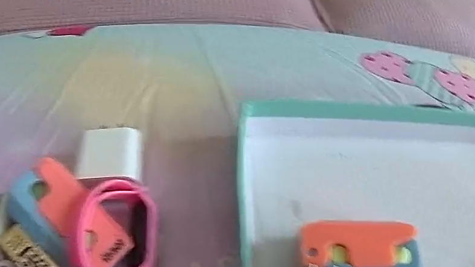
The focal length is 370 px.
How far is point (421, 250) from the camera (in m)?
0.200
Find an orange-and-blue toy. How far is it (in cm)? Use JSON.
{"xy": [359, 248], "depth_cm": 18.0}
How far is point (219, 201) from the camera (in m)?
0.229
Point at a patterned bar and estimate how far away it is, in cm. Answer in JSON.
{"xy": [34, 260], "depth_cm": 16.8}
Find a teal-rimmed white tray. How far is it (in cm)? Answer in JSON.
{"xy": [389, 113], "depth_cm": 23.9}
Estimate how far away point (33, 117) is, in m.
0.272
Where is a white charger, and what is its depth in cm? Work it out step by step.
Pixel: (112, 152)
Edge pixels: (78, 151), (142, 154)
Apparent size = √((142 - 78)² + (154 - 151)²) = 64 px
Real size ≈ 4.1 cm
Depth = focal length · real size / apparent size = 370 · 4.1 / 64 = 23.7 cm
